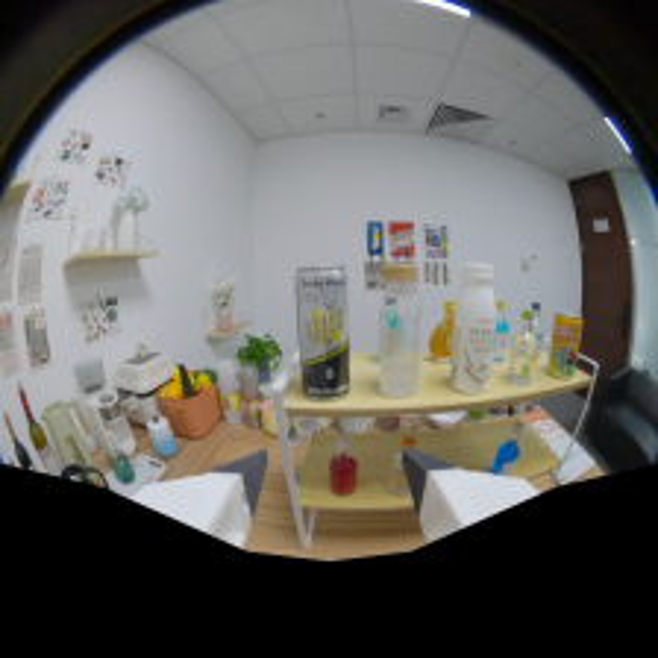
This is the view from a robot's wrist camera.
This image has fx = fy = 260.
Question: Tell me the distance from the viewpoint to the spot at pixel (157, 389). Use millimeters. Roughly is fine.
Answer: 691

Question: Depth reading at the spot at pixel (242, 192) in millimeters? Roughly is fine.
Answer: 1735

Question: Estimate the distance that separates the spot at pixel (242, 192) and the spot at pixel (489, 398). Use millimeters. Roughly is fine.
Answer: 2085

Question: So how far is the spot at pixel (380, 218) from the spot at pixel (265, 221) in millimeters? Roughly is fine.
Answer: 959

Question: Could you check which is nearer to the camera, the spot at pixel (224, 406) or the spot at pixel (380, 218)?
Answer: spot at pixel (224, 406)

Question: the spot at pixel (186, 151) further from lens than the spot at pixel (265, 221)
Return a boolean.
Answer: false

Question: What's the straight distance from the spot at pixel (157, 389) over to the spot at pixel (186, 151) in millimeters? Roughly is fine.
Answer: 1202

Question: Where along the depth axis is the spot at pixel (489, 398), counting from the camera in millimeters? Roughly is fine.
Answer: 246

